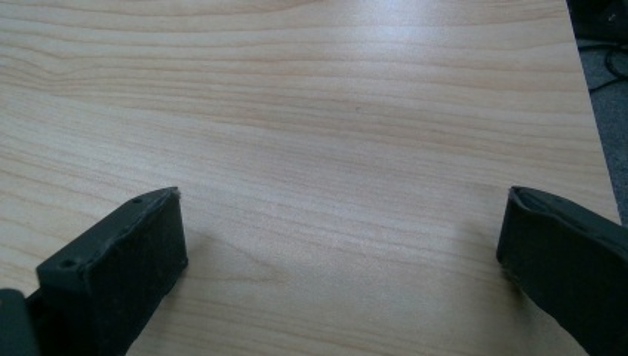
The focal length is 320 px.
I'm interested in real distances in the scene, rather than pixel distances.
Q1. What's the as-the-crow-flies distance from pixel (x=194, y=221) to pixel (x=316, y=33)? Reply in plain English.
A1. The segment joining pixel (x=194, y=221) and pixel (x=316, y=33) has a length of 0.083 meters.

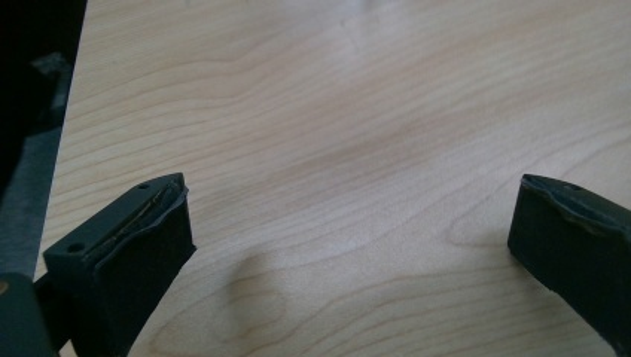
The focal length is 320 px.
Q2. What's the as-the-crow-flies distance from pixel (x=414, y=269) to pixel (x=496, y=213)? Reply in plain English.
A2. The segment joining pixel (x=414, y=269) and pixel (x=496, y=213) has a length of 0.033 meters.

